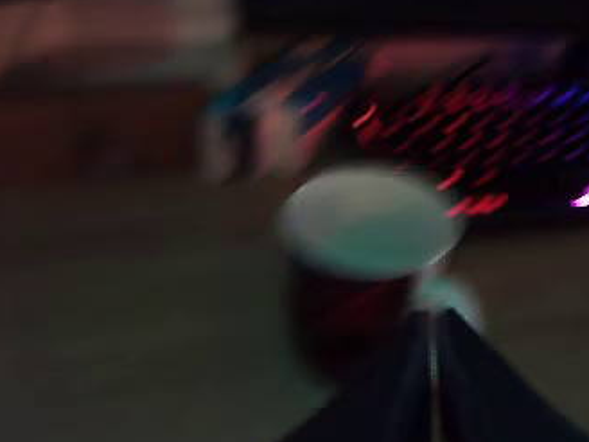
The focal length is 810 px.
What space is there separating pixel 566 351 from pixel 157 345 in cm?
20.7

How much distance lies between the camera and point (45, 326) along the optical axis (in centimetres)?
42.5

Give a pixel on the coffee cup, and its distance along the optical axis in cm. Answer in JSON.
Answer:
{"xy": [331, 318], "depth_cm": 37.4}

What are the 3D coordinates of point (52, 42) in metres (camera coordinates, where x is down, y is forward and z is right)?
(-0.122, 0.568, -0.162)

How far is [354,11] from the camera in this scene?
464mm

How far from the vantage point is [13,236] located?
480mm

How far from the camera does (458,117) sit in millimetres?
521

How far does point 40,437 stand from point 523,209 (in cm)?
28.6

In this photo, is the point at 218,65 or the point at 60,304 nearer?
the point at 60,304

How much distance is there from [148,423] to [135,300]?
0.259 ft

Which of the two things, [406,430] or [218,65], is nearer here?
[406,430]

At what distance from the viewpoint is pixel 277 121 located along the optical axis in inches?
20.71

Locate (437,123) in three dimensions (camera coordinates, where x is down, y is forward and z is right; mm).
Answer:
(-63, 517, 92)

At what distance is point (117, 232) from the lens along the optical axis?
0.483 meters

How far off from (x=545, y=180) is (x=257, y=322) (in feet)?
0.640

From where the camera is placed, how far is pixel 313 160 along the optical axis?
0.547 meters

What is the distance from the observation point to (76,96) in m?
0.503

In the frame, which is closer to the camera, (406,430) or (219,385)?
(406,430)
